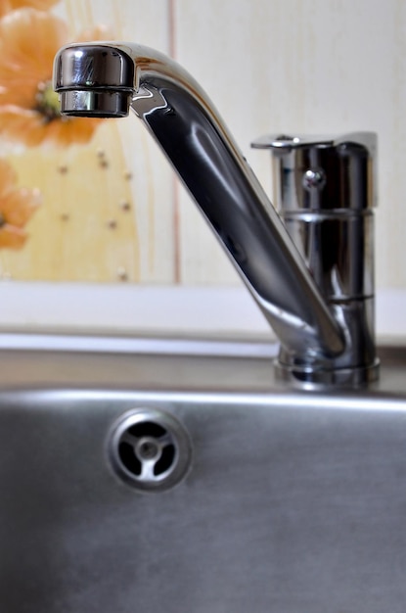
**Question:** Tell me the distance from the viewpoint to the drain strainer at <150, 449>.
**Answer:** It's 670 millimeters away.

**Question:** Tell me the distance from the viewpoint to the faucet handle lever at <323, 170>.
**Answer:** It's 651 millimeters away.

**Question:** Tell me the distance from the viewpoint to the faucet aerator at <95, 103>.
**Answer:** It's 518 millimeters away.

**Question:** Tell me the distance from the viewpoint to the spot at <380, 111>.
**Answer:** It's 730 millimeters away.

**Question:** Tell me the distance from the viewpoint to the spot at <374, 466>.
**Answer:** It's 639 millimeters away.

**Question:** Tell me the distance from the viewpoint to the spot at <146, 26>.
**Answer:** It's 764 millimeters away.

